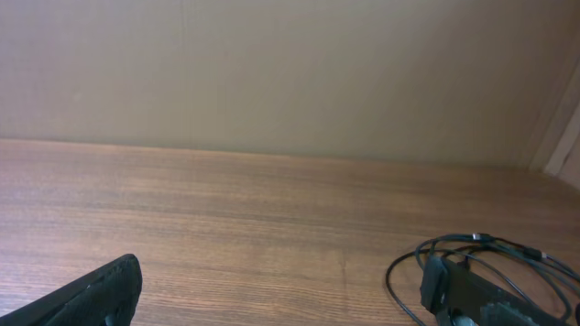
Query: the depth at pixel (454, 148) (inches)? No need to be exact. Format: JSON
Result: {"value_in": 25}
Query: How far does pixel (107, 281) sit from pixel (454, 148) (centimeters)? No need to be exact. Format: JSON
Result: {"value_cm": 69}
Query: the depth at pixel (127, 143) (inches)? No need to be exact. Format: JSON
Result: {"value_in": 26}
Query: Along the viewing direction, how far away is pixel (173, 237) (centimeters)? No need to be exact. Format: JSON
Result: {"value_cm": 38}
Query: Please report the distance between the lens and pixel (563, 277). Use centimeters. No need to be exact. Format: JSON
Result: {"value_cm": 35}
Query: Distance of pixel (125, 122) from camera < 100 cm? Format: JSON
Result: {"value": true}
